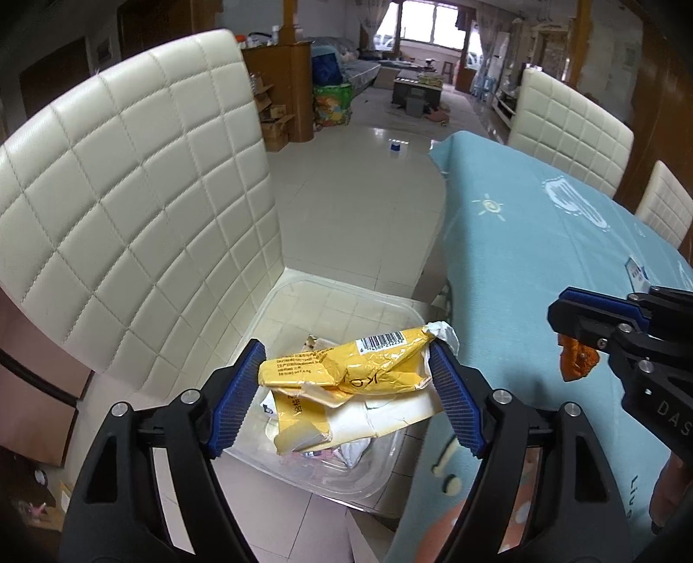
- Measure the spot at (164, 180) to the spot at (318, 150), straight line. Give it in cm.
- 190.3 centimetres
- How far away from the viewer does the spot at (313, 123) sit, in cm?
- 198.3 centimetres
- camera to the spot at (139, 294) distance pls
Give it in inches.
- 9.1 inches
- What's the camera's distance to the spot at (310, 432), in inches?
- 3.5 inches
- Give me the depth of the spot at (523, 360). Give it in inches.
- 6.5 inches
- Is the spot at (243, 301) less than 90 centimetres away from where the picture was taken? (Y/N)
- Y
